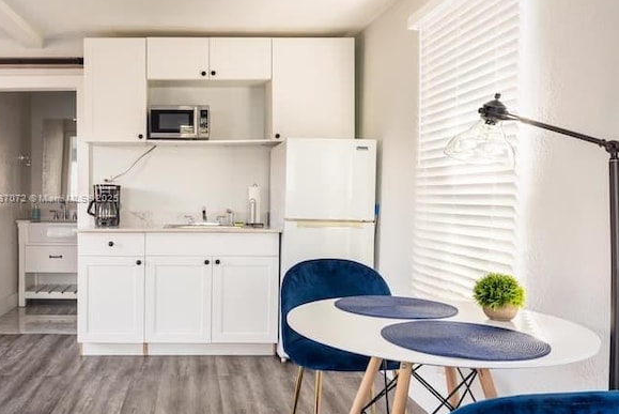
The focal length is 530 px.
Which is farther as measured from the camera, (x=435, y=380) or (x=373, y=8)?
(x=373, y=8)

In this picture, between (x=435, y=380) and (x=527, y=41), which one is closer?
(x=527, y=41)

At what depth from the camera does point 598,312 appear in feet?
5.37

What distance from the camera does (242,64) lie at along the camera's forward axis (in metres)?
3.79

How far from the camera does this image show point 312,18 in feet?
11.7

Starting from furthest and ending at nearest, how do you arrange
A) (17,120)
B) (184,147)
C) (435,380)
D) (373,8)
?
(17,120), (184,147), (373,8), (435,380)

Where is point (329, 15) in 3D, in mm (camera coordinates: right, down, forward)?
(136, -1278, 3496)

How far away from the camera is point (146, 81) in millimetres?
3829

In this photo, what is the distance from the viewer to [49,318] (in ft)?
15.7

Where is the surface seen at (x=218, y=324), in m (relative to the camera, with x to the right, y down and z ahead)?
(-0.63, 0.81, 3.66)

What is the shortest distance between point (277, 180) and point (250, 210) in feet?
1.41

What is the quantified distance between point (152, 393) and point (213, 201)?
163 centimetres

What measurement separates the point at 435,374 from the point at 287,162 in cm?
156

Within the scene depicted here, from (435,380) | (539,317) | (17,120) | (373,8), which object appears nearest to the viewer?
(539,317)

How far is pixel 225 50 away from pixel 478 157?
234 centimetres

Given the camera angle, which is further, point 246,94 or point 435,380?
point 246,94

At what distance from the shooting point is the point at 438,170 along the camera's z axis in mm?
2671

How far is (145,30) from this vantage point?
3836 millimetres

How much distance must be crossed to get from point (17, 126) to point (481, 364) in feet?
18.0

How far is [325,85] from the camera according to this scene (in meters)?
3.78

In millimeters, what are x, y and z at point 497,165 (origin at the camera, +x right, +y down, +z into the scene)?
(767, -170, 2139)

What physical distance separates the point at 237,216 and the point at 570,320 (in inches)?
113

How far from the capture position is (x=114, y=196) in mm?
4009
